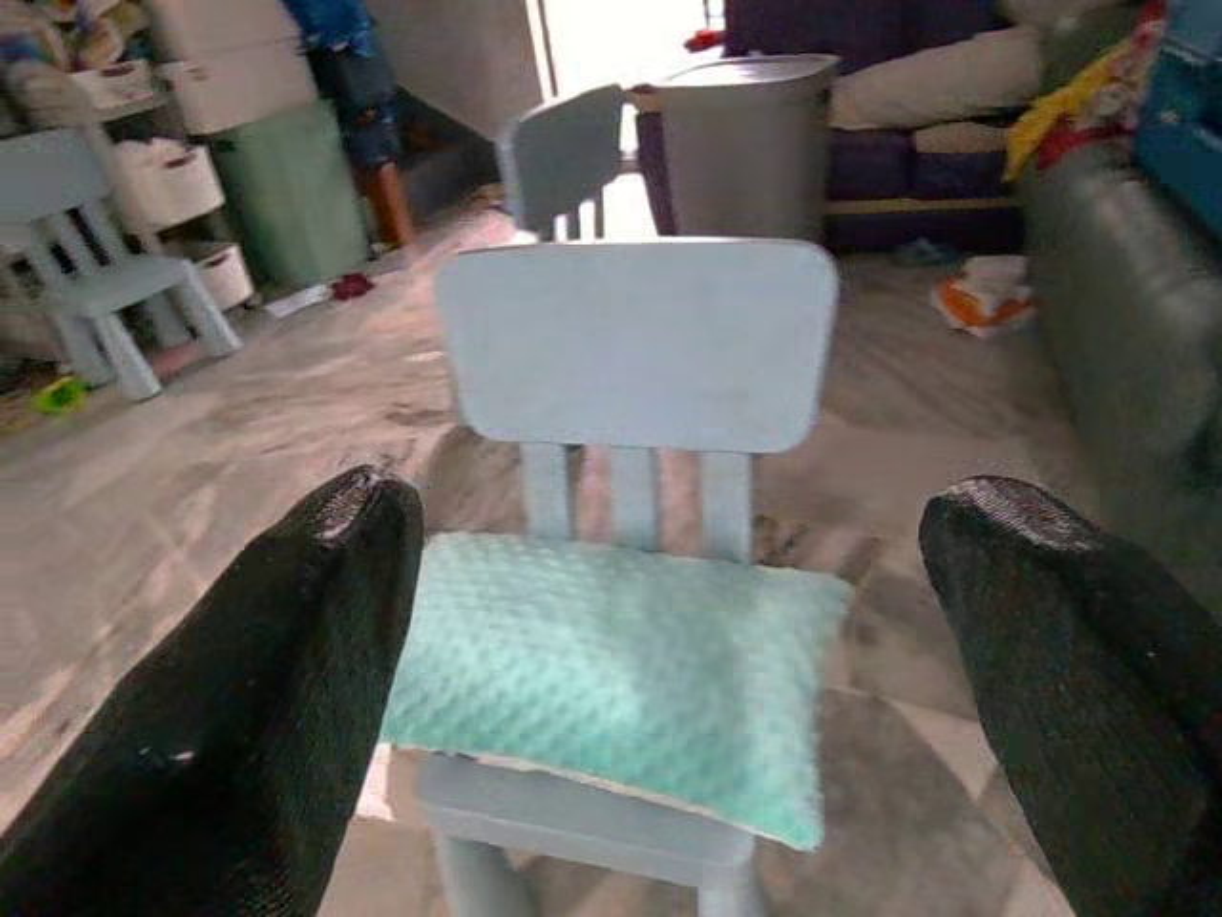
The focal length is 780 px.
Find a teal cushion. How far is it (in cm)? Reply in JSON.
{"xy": [659, 677], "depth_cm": 61.1}
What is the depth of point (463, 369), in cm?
74.5
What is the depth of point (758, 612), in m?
0.65
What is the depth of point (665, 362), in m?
0.68
